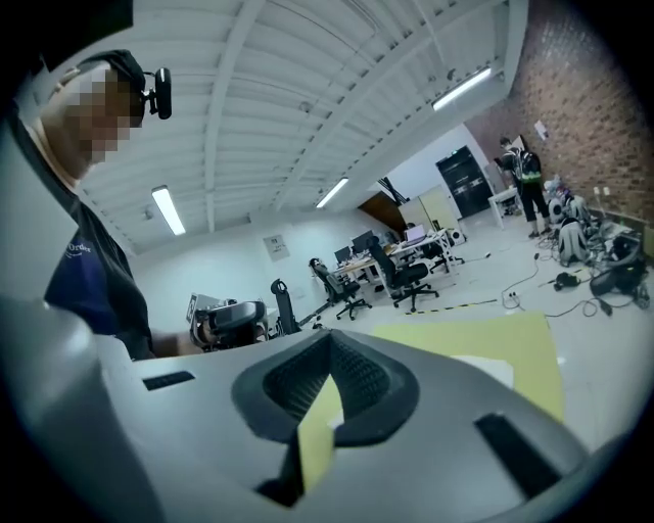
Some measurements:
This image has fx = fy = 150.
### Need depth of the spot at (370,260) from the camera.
2.739 m

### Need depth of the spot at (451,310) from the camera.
1.422 m

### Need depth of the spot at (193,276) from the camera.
2.442 m

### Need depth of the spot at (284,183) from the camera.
2.930 m

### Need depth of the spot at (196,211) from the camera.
2.286 m

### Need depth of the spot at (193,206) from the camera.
2.113 m

